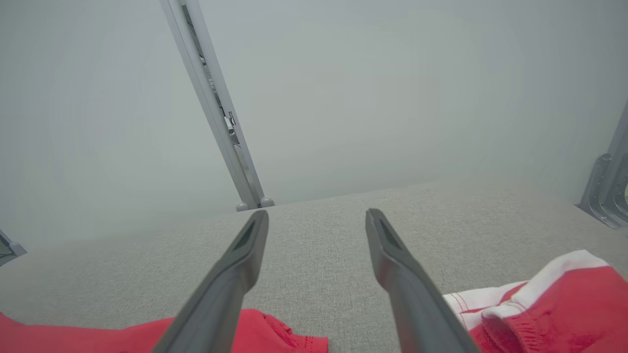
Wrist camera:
<question>In three-dimensional space, how far apart are the spot at (x=197, y=78) and the spot at (x=399, y=143)? Roughly is fine. Don't use digits.</question>
<answer>five hundred thirty-five millimetres</answer>
<question>What distance separates the spot at (x=89, y=166) from the camera? Roughly is fine. Don't use digits.</question>
<answer>seven hundred thirty millimetres</answer>
<question>The spot at (x=311, y=208) or the spot at (x=350, y=189), farther from camera?</question>
<answer>the spot at (x=350, y=189)</answer>
<question>At what distance from the camera does the spot at (x=399, y=143) appear? Roughly is fine. Don't use digits.</question>
<answer>six hundred thirty-seven millimetres</answer>
<question>Of the spot at (x=477, y=192) and the spot at (x=187, y=84), which one is farther from the camera?</question>
<answer>the spot at (x=187, y=84)</answer>
